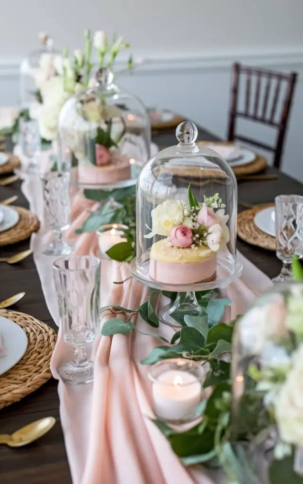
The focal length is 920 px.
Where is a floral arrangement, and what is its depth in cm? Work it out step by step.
Pixel: (68, 77)
Opposite edges: (31, 117), (106, 37)
Size in pixels = sqrt((106 - 31)**2 + (117 - 37)**2) = 110 px
Real size ~ 25.7 cm
Depth = focal length * real size / size in pixels = 920 * 25.7 / 110 = 214.9 cm
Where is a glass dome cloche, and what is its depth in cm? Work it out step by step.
Pixel: (186, 219)
Opposite edges: (184, 291), (187, 123)
Size in pixels = sqrt((187 - 184)**2 + (291 - 123)**2) = 168 px
Real size ~ 26.3 cm
Depth = focal length * real size / size in pixels = 920 * 26.3 / 168 = 144.0 cm
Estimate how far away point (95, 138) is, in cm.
194.6
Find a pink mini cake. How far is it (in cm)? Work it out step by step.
Pixel: (181, 263)
Opposite edges: (149, 261), (216, 266)
Size in pixels = sqrt((216 - 149)**2 + (266 - 261)**2) = 67 px
Real size ~ 10.1 cm
Depth = focal length * real size / size in pixels = 920 * 10.1 / 67 = 138.7 cm
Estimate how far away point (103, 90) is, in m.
2.005
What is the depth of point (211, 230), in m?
1.388
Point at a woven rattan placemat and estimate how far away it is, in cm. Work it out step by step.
Pixel: (244, 168)
Opposite edges: (198, 141), (262, 170)
Size in pixels = sqrt((262 - 198)**2 + (170 - 141)**2) = 70 px
Real size ~ 17.0 cm
Depth = focal length * real size / size in pixels = 920 * 17.0 / 70 = 223.4 cm
